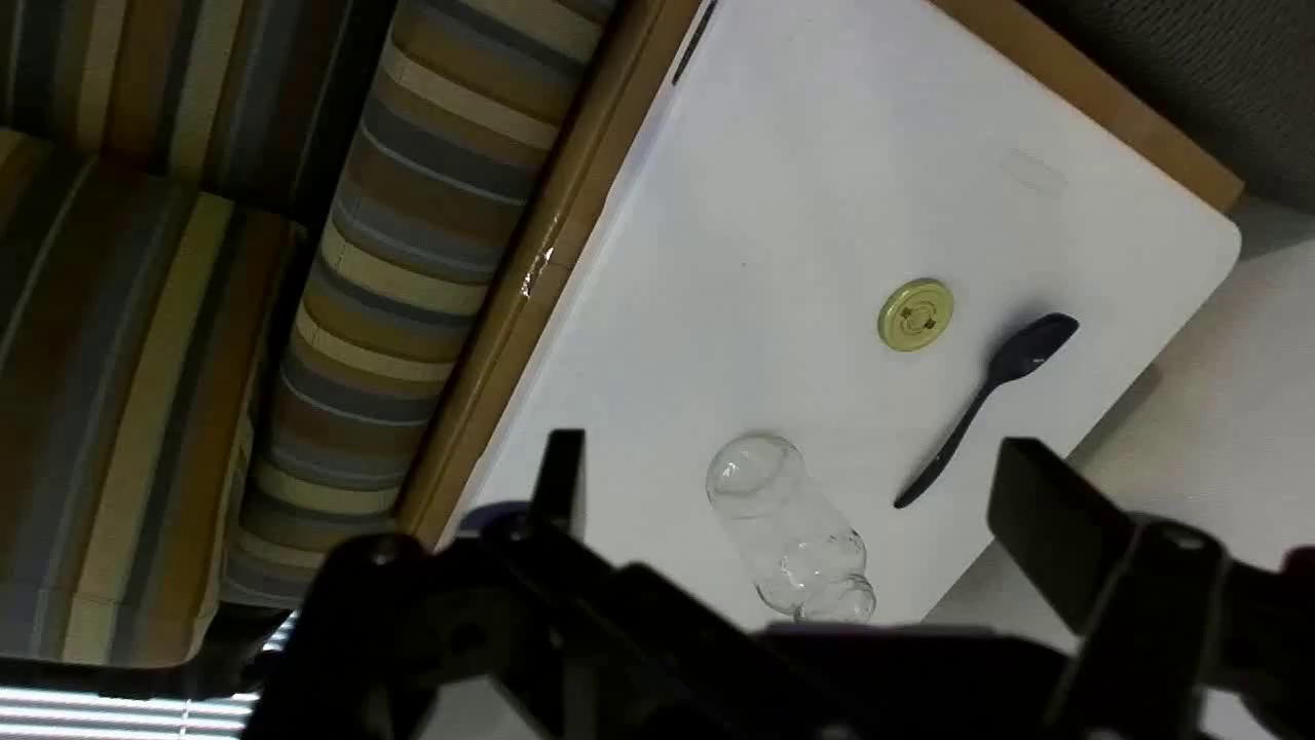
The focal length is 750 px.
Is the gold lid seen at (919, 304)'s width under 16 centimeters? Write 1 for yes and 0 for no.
1

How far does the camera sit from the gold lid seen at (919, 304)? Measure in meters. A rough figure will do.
0.63 meters

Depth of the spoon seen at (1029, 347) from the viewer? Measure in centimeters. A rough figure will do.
70 centimeters

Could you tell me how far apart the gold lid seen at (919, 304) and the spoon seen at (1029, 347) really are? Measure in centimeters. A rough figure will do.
14 centimeters

